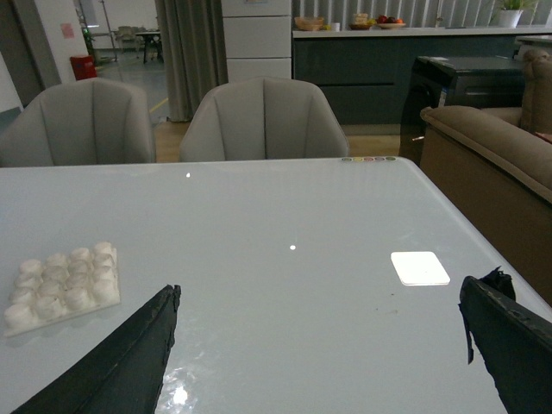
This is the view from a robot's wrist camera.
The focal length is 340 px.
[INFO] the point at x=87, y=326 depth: 420 mm
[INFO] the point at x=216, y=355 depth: 385 mm
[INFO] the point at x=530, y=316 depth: 78 mm
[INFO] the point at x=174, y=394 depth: 346 mm
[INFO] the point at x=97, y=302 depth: 440 mm
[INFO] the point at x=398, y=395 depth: 342 mm
